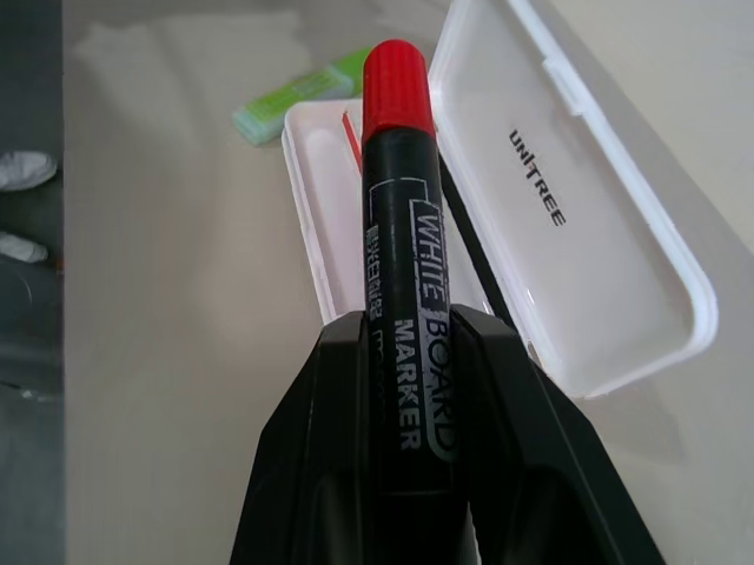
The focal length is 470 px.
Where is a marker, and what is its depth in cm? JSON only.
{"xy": [412, 418], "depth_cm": 7.6}
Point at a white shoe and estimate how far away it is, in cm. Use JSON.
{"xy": [25, 170], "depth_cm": 95.5}
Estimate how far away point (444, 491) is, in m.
0.072
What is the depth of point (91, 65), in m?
0.286
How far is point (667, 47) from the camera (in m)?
0.407
